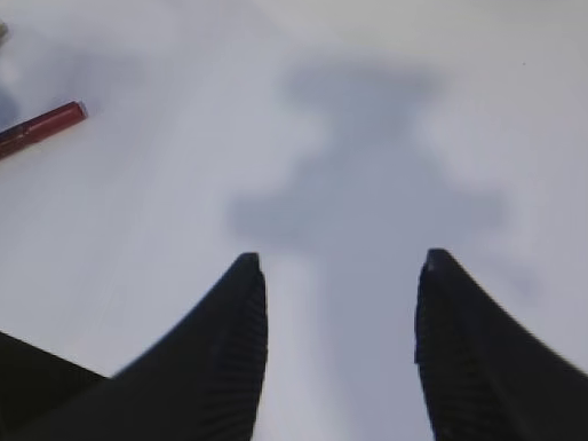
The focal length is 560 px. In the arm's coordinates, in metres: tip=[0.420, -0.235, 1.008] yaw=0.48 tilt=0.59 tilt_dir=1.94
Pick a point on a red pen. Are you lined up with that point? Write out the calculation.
Red pen: pixel (37, 130)
Where the gripper would land: (305, 251)
Error right in the image ≈ -0.159 m
Error up in the image ≈ 0.075 m
Image right, in the arm's axes = (cos(yaw), sin(yaw)) = (cos(0.48), sin(0.48)) = (0.887, 0.462)
Image up, in the arm's axes = (-sin(yaw), cos(yaw)) = (-0.462, 0.887)
Move = error right × image right + error up × image up = -0.159 × (0.887, 0.462) + 0.075 × (-0.462, 0.887) = (-0.176, -0.007) m
New position = tip + move = (0.420, -0.235) + (-0.176, -0.007) = (0.244, -0.242) m
Length of the move = √((-0.176)² + (-0.007)²) = 0.176 m
Lined up (within 0.02 m)? 0.176 ≥ 0.02, so no
